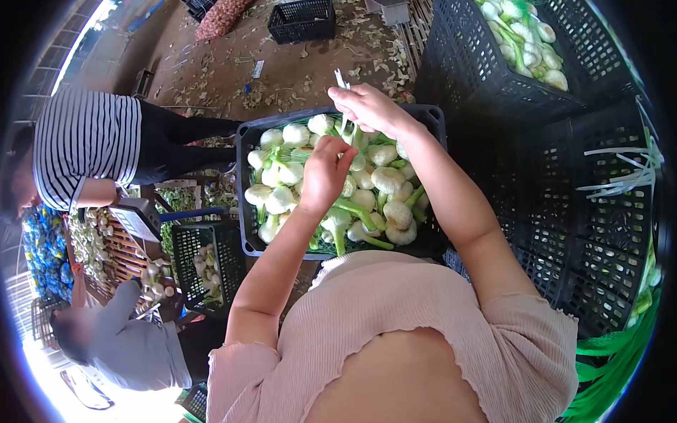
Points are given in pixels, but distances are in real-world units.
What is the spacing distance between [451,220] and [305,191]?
212 mm

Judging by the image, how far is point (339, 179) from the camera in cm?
31.3

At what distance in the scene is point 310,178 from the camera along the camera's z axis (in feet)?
1.013

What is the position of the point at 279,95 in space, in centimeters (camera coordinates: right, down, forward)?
(-41.9, -84.2, 139.7)

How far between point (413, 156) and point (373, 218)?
192 mm

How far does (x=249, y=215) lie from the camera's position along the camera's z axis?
469 millimetres

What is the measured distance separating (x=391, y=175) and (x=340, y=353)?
304mm

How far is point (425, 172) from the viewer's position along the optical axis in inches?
10.83

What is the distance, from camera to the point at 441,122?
36.6cm

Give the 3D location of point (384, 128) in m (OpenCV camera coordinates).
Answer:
(0.058, -0.104, 0.258)

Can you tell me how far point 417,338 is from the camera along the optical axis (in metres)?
0.170

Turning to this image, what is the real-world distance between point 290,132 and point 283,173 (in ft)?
0.302

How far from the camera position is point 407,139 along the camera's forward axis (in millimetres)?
256

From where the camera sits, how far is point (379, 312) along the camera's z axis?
0.205 metres

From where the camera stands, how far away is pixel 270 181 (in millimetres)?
436

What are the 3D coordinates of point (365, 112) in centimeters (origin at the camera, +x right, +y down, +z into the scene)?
(3.4, -12.4, 25.2)

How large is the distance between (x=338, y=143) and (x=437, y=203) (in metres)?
0.167
